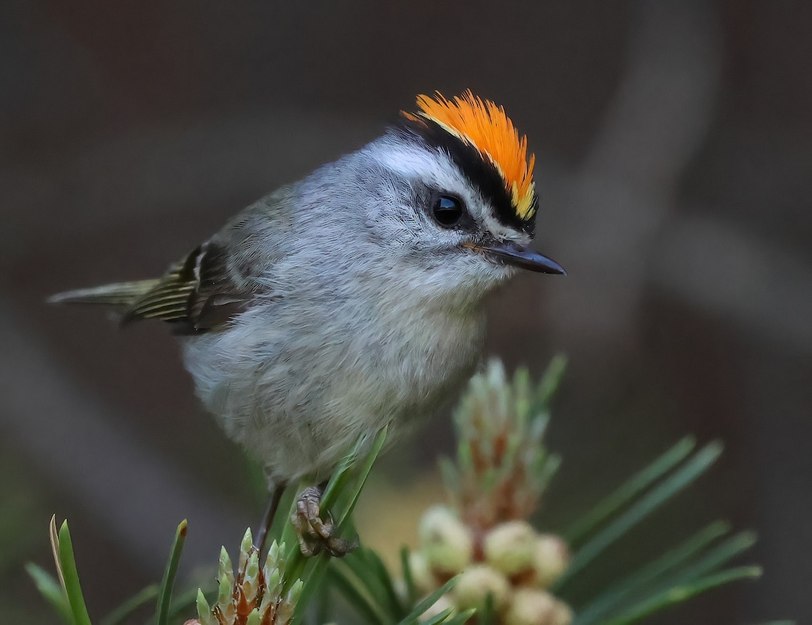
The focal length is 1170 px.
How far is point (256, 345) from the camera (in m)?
0.142
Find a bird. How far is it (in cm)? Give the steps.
Pixel: (350, 296)
Opposite edges: (216, 418), (516, 134)
Size in the image = √((516 − 216)² + (418 − 134)²) = 413 px
Physical size ≈ 5.1 cm
Depth = focal length × physical size / size in the image = 1170 × 5.1 / 413 = 14.4 cm
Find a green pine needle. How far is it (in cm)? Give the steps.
Pixel: (642, 508)
Opposite edges: (553, 588), (720, 445)
Size in the image = √((720 − 553)² + (588 − 445)²) = 220 px
Physical size ≈ 2.2 cm
Depth = focal length × physical size / size in the image = 1170 × 2.2 / 220 = 11.7 cm
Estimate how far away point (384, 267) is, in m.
0.143
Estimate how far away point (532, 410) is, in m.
0.128
